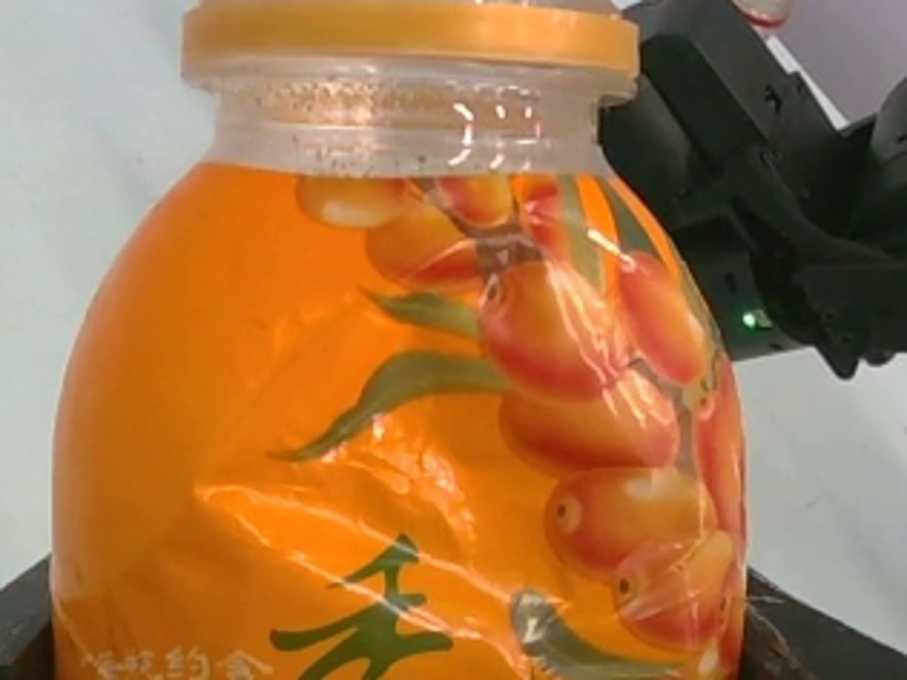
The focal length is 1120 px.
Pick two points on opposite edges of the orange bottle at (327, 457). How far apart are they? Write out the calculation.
Actual span ≈ 6.1 cm
Opposite edges: (58, 457), (741, 457)
Apparent span = 741 − 58 = 683 px
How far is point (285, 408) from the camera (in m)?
0.09
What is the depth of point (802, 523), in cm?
58.6
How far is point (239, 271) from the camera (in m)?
0.09
